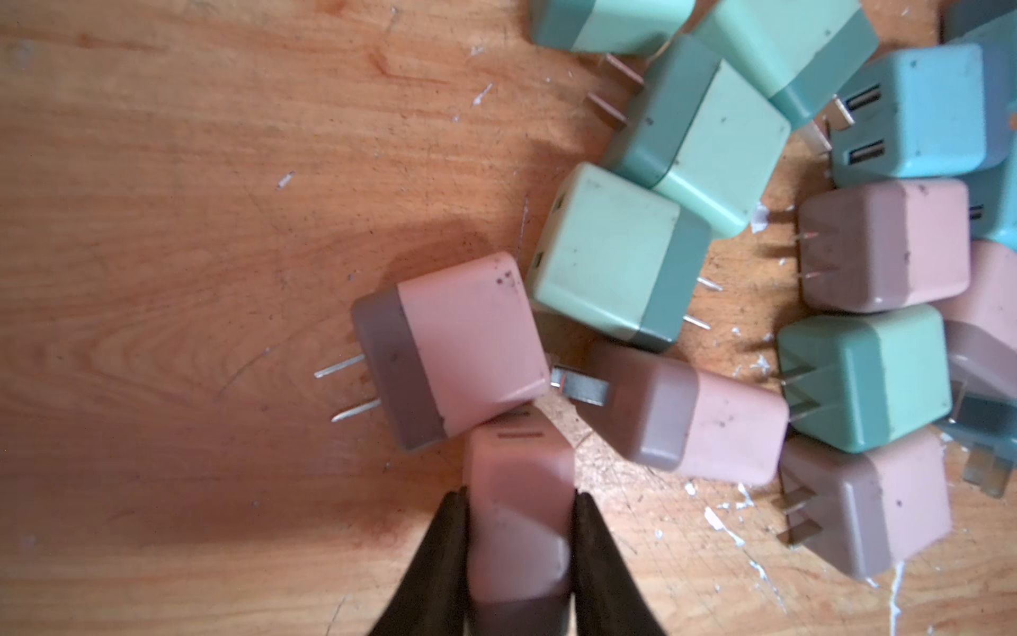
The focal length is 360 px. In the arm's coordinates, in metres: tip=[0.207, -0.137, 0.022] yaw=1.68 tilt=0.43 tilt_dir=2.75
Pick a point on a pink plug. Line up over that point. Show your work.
Pink plug: at (517, 473)
Going straight down, the gripper lands at: (514, 509)
Gap right in the image: about -0.003 m
Gap up in the image: about 0.019 m
Image right, in the arm's axes = (cos(yaw), sin(yaw)) = (cos(1.68), sin(1.68)) = (-0.109, 0.994)
Image up, in the arm's axes = (-sin(yaw), cos(yaw)) = (-0.994, -0.109)
Move = gap right * image right + gap up * image up = -0.003 * (-0.109, 0.994) + 0.019 * (-0.994, -0.109) = (-0.019, -0.005) m
New position = tip + move = (0.207, -0.137) + (-0.019, -0.005) = (0.188, -0.142) m
Length of the move = sqrt((-0.019)^2 + (-0.005)^2) = 0.01965 m
Lined up to begin with (within 0.02 m)? 0.01965 < 0.02, so yes
